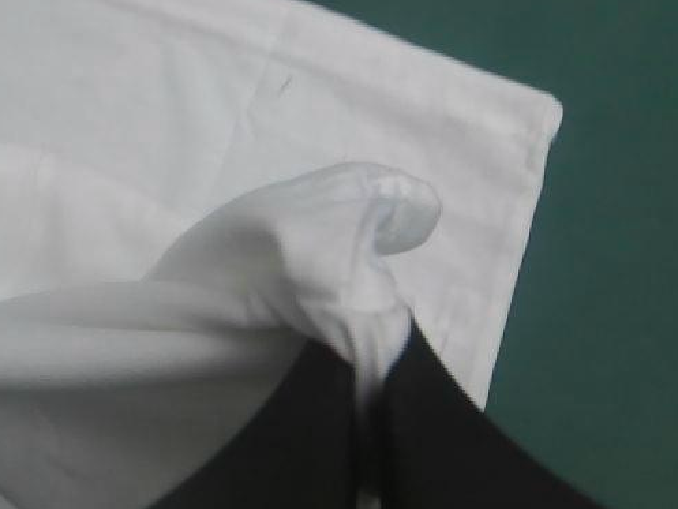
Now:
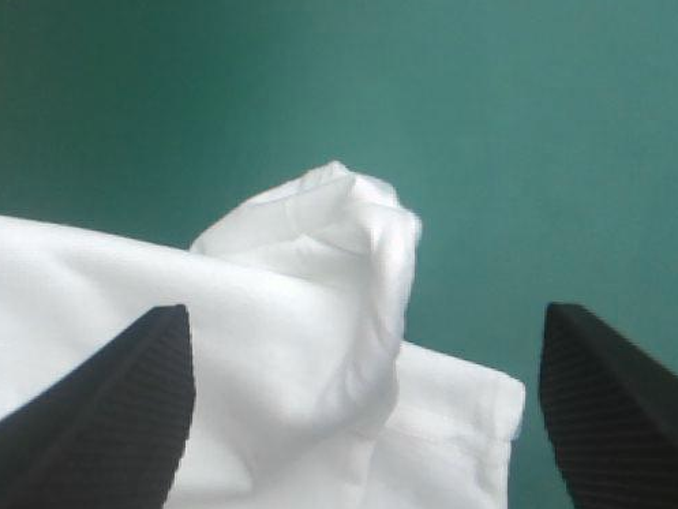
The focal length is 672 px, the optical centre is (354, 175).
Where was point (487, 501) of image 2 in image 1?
[531, 176]
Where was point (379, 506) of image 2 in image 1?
[457, 169]
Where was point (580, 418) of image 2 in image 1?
on the gripper
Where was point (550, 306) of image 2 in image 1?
on the gripper
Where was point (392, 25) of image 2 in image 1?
out of view
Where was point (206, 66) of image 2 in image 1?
out of view
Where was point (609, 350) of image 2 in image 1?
on the gripper
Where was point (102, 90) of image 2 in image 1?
out of view
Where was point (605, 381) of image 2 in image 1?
on the gripper
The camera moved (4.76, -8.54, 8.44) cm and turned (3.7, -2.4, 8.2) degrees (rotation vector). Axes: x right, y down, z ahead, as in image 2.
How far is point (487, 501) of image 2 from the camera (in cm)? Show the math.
Same point in image 1: (531, 176)
Lens distortion: small
Corrected for the turn = (531, 176) rotated by (-3.7, 2.4, -8.2) degrees = (563, 192)
Parallax in y = 192 - 501 = -309 px
Pixels from centre = 192 - 175 = 17 px
Depth = (focal length * move down - pixels from centre * move ahead) / parallax = (672 * (-8.54) - 17 * 8.44) / (-309) = (-5738.88 - 143.48) / (-309) = -5882.36 / (-309) = 19.0 cm
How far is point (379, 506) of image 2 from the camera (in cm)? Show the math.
Same point in image 1: (457, 169)
Lens distortion: small
Corrected for the turn = (457, 169) rotated by (-3.7, 2.4, -8.2) degrees = (487, 196)
Parallax in y = 196 - 506 = -310 px
Pixels from centre = 196 - 175 = 21 px
Depth = (focal length * move down - pixels from centre * move ahead) / parallax = (672 * (-8.54) - 21 * 8.44) / (-310) = (-5738.88 - 177.24) / (-310) = -5916.12 / (-310) = 19.1 cm
